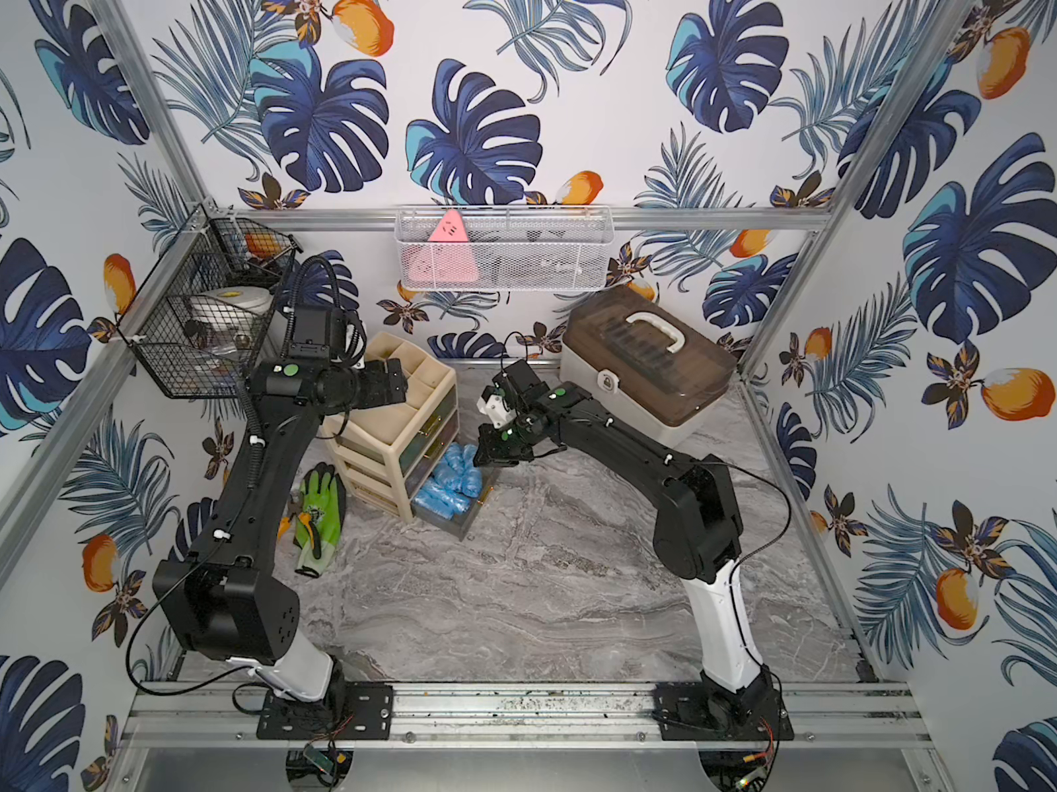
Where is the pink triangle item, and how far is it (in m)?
(447, 257), 0.958 m
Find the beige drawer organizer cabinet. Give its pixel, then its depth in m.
(381, 450), 0.780 m
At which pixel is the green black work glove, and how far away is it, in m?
(322, 489), 0.990 m
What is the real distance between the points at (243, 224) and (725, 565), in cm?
99.1
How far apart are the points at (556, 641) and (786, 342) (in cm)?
83.9
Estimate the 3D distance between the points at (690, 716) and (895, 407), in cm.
60.6
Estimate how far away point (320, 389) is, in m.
0.547
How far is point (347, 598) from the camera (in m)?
0.877
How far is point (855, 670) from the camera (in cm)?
81.0
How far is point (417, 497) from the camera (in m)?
0.941
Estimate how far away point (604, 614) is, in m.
0.862
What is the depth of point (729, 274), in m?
1.088
